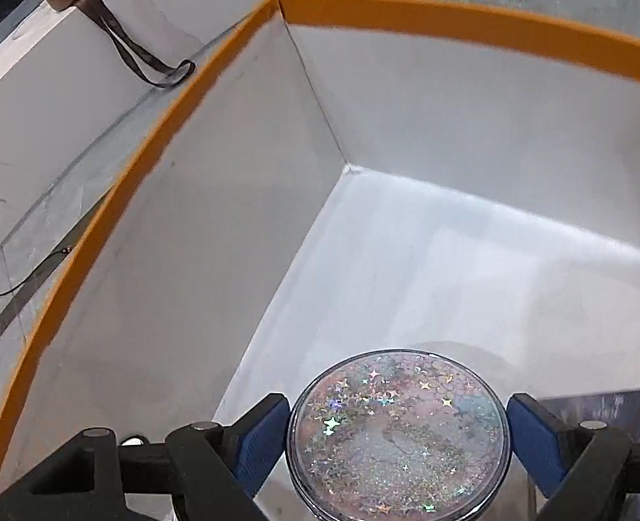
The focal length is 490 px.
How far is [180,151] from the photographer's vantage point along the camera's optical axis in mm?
161

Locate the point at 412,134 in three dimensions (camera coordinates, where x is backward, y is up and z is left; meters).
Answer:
(-0.216, 0.057, -0.041)

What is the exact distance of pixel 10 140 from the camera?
0.909 m

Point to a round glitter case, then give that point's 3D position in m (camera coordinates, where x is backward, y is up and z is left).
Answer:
(397,442), at (-0.117, -0.046, -0.018)

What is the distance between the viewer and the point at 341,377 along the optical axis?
13.3 cm

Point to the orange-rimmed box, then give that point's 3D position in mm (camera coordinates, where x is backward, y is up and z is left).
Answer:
[467, 19], at (-145, 81, -46)

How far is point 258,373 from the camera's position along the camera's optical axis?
0.223 meters

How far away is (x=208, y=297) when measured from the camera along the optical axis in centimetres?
19.7

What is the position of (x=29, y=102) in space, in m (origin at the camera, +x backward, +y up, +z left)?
(-0.888, 0.336, 0.636)

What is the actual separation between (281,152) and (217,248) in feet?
0.166

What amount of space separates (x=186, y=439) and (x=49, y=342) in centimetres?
6.8

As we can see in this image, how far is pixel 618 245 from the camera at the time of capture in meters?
0.194

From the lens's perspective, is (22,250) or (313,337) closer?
(313,337)

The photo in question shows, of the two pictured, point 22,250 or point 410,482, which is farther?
point 22,250

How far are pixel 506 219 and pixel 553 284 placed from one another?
39mm

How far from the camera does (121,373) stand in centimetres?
16.4

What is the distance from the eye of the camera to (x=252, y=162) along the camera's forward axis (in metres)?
0.196

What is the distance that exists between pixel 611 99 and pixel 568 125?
23 mm

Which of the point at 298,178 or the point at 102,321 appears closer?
the point at 102,321
